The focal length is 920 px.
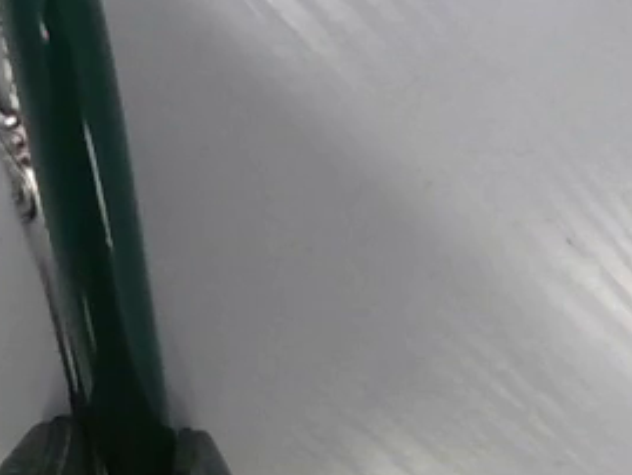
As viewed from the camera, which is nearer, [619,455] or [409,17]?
[409,17]

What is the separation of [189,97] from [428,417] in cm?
6.6

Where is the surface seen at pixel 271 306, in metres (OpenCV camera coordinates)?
(-0.007, 0.011, 0.140)

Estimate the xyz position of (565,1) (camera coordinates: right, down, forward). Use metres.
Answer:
(0.032, -0.031, 0.132)

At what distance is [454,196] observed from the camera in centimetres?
14.0

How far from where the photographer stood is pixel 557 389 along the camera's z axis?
0.156 m

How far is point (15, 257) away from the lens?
12.9 cm

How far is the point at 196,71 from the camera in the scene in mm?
125

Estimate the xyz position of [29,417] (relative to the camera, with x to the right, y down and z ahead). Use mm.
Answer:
(-45, 28, 139)

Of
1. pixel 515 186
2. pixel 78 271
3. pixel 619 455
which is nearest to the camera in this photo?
pixel 78 271

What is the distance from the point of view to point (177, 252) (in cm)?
13.4

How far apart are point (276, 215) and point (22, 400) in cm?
4.9

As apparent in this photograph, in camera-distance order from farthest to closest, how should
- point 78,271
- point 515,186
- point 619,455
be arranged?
1. point 619,455
2. point 515,186
3. point 78,271

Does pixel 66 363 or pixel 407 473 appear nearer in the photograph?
pixel 66 363

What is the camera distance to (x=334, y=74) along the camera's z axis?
0.425ft

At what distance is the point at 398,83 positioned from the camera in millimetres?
132

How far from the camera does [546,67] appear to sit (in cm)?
13.5

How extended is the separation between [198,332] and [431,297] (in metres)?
0.036

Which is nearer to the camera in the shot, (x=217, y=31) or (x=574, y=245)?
(x=217, y=31)

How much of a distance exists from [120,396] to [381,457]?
4.9 cm

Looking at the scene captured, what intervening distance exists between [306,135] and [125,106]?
25mm

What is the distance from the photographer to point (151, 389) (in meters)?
0.130

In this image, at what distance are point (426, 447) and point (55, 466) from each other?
67 mm
